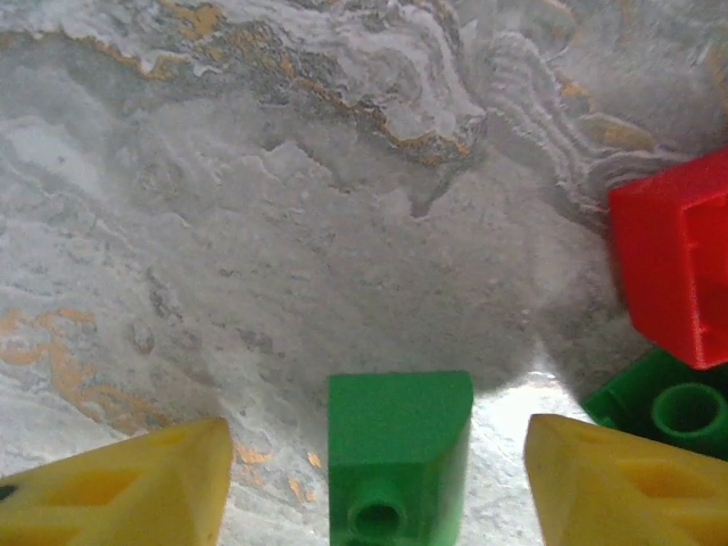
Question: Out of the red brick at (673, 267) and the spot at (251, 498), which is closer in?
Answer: red brick at (673, 267)

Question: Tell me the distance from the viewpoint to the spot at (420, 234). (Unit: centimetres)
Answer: 9.1

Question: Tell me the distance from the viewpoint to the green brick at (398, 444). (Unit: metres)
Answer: 0.079

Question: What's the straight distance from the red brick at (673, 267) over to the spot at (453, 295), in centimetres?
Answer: 4.0

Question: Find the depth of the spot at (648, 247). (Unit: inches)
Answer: 3.2

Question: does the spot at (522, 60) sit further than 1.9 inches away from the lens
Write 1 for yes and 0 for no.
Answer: 1

